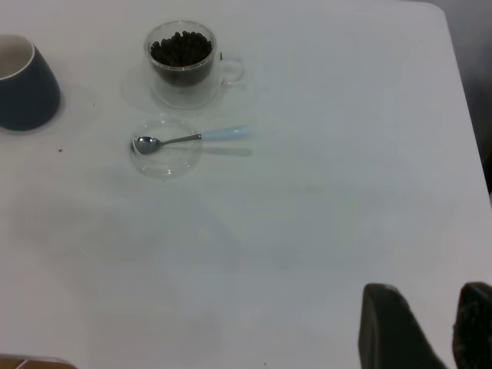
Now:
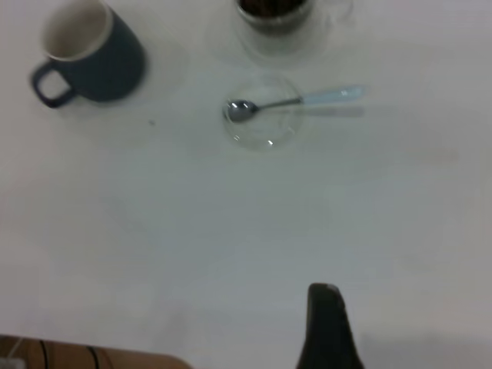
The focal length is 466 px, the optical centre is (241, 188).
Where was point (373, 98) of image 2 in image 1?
[258, 141]
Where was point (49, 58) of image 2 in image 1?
out of view
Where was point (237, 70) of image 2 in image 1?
[145, 113]
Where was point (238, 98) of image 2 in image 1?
[144, 135]
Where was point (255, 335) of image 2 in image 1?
[144, 337]
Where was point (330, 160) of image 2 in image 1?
[222, 187]
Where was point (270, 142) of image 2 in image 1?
[169, 171]
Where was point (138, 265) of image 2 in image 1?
[32, 276]
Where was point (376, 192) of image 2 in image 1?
[259, 213]
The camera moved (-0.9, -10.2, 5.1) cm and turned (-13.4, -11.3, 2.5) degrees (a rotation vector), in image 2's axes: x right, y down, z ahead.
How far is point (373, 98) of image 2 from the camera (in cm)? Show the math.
In image 1: (258, 141)
Lens distortion: small
Corrected for the turn = (258, 141) rotated by (13.4, 11.3, -2.5) degrees = (351, 20)
Disparity in y = 20 - 98 = -78 px
Pixels from centre = 20 - 188 = -168 px
Depth = (focal length * move down - pixels from centre * move ahead) / disparity = (466 * (-10.2) - (-168) * 5.1) / (-78) = (-4753.2 - (-856.8)) / (-78) = -3896.4 / (-78) = 50.0 cm
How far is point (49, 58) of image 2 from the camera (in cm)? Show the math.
In image 1: out of view, so can't triangulate
Depth by eye ~ 48.4 cm
